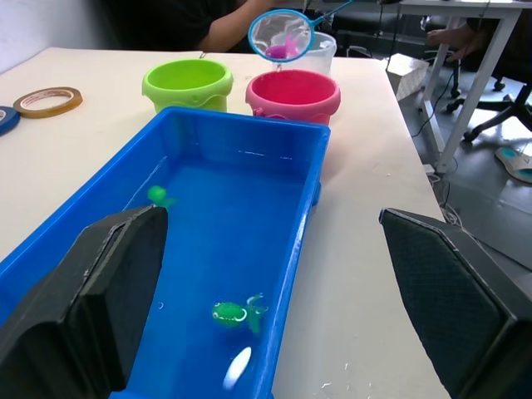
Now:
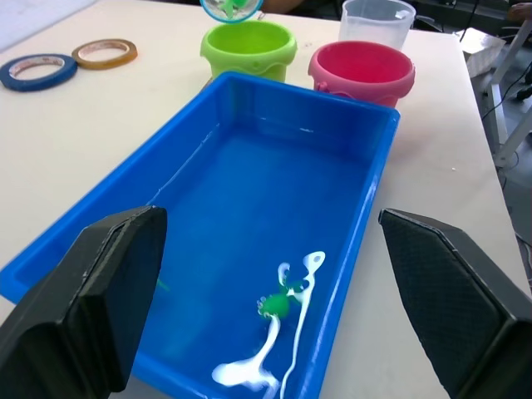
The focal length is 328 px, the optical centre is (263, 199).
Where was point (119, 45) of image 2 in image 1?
[63, 92]
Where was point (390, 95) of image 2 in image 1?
[320, 113]
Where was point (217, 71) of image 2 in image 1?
[160, 108]
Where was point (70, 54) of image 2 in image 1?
[11, 105]
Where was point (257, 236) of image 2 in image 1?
[209, 255]
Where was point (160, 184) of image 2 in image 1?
hidden
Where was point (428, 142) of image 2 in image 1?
[363, 153]
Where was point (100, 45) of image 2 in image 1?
[43, 94]
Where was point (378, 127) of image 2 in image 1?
[313, 143]
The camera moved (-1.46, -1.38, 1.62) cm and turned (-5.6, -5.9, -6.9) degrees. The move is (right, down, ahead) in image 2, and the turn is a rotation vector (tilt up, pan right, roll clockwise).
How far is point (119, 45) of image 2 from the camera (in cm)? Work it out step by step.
Same point in image 1: (63, 92)
Lens distortion: small
Corrected for the turn = (63, 92) rotated by (5.6, 5.9, 6.9) degrees = (116, 41)
Shift in y = 41 - 45 = -4 px, too small to triangulate
Estimated depth ~ 54.9 cm
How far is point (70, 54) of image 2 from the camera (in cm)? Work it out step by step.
Same point in image 1: (11, 105)
Lens distortion: small
Corrected for the turn = (11, 105) rotated by (5.6, 5.9, 6.9) degrees = (67, 50)
Shift in y = 50 - 54 = -4 px, too small to triangulate
Estimated depth ~ 53.4 cm
